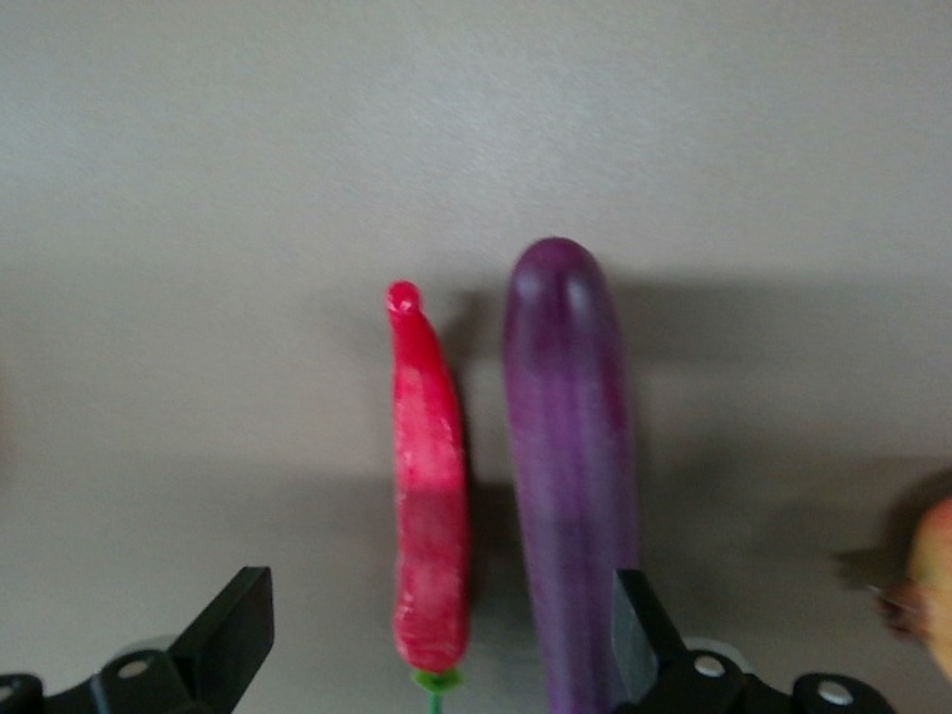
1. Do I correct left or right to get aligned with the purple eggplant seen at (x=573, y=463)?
right
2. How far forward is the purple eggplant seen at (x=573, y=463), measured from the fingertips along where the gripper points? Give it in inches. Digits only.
0.9
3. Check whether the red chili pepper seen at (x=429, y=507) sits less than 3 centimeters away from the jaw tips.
no
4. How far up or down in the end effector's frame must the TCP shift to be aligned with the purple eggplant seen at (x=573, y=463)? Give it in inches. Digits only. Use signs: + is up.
1.1
